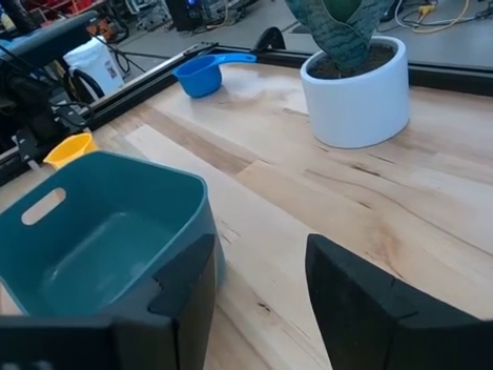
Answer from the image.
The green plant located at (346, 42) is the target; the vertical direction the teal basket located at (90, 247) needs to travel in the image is up.
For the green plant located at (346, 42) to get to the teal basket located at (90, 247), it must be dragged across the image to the left.
